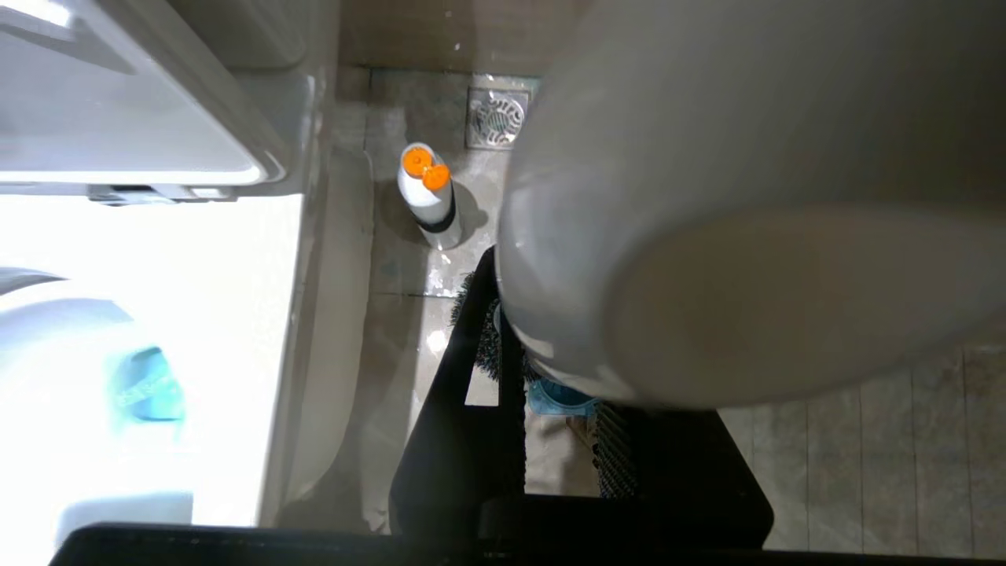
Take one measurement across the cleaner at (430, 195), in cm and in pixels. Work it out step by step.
Real span ~ 5.2 cm
Edges: (406, 201), (452, 190)
Apparent span = sqrt((452 - 406)**2 + (201 - 190)**2) = 47 px
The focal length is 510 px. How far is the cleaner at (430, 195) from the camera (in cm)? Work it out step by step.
Distance = focal length * real span / apparent span = 510 * 5.2 / 47 = 56.4 cm
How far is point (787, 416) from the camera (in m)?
0.753
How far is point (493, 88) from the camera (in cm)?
81.9
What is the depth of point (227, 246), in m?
0.361
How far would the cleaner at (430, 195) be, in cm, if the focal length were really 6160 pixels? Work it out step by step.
Distance = focal length * real span / apparent span = 6160 * 5.2 / 47 = 681.5 cm
